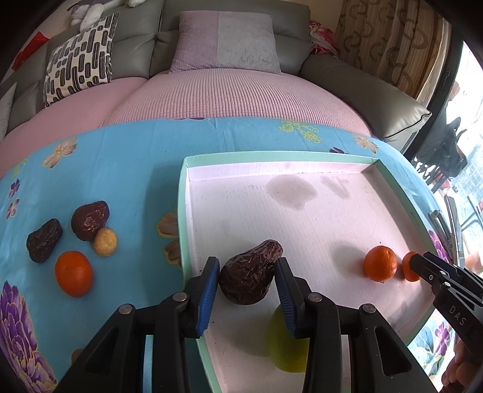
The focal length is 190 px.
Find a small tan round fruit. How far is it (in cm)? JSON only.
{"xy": [105, 241], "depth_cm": 11.9}
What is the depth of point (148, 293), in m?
0.116
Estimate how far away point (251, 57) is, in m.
0.472
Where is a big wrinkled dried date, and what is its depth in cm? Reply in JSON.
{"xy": [250, 276], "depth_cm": 10.6}
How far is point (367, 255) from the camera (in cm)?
14.3
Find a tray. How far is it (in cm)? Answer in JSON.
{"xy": [183, 212], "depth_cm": 13.0}
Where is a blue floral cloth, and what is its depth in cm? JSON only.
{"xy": [120, 169], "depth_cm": 18.1}
